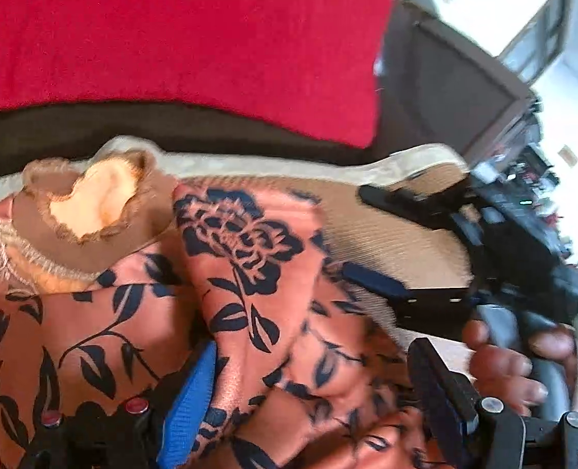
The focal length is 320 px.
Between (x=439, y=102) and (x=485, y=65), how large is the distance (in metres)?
0.206

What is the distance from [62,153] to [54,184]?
9.6cm

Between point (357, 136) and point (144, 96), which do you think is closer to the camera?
point (144, 96)

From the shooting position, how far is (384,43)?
0.728 m

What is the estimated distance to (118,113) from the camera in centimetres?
32.5

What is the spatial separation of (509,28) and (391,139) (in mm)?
2269

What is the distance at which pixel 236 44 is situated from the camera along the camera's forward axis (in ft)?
1.292

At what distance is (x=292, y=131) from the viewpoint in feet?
1.722

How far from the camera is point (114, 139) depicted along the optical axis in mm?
295

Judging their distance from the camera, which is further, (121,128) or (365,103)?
(365,103)

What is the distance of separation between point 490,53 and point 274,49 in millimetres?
729

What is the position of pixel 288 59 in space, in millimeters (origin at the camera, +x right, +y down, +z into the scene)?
(-6, -291, 466)

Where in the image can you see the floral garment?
(119,318)

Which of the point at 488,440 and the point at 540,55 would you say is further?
the point at 540,55

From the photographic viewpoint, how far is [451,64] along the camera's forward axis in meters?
0.788

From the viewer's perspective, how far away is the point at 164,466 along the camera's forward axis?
0.194 feet

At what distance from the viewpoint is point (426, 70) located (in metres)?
0.839

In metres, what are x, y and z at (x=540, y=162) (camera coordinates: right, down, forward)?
(3.214, -1.021, 3.043)
